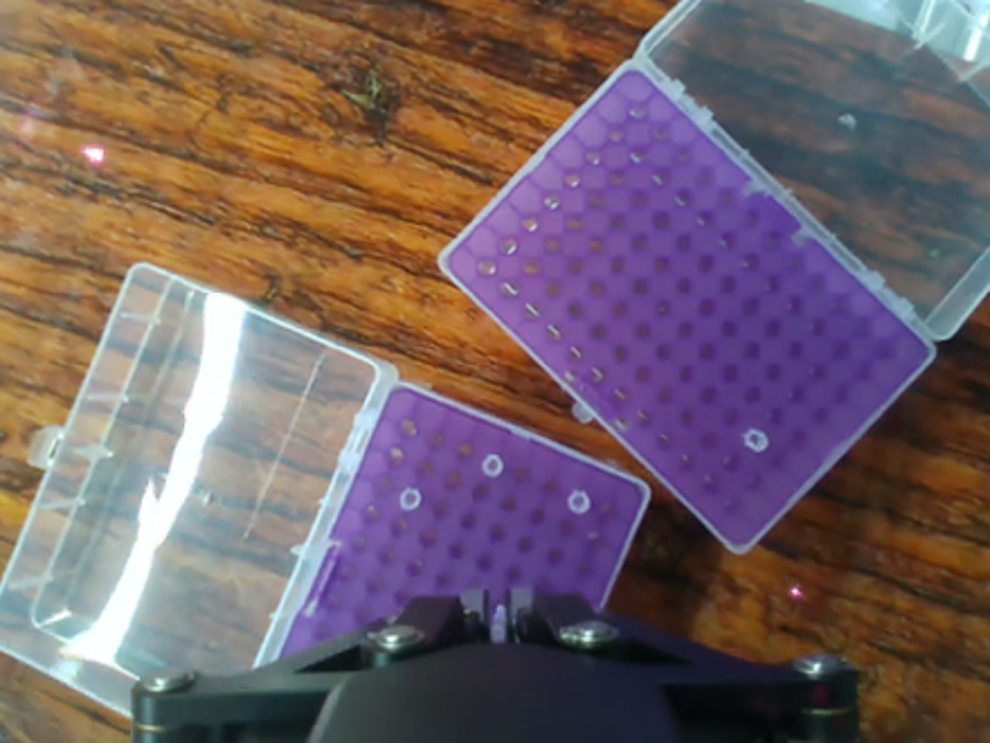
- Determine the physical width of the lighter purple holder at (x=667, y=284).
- 8.1 cm.
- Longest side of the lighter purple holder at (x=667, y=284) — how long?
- 12.1 cm.
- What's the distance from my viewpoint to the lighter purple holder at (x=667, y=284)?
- 29.1 cm.
